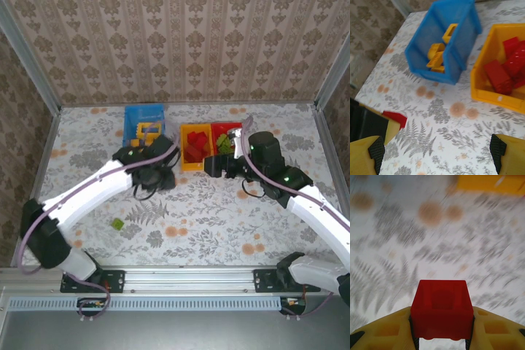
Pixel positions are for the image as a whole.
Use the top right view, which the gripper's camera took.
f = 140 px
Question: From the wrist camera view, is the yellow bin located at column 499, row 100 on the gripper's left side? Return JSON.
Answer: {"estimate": false}

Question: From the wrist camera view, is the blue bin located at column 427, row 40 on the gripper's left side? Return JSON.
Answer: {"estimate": true}

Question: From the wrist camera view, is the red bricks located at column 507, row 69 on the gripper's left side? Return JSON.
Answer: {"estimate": false}

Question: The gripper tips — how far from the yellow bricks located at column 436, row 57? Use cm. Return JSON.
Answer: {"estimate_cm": 37.2}

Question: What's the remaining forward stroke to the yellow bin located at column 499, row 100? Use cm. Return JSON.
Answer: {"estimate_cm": 18.3}

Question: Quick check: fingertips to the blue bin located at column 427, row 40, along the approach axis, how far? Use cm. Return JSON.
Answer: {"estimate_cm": 41.3}

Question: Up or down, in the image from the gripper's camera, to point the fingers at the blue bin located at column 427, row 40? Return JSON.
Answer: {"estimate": "up"}

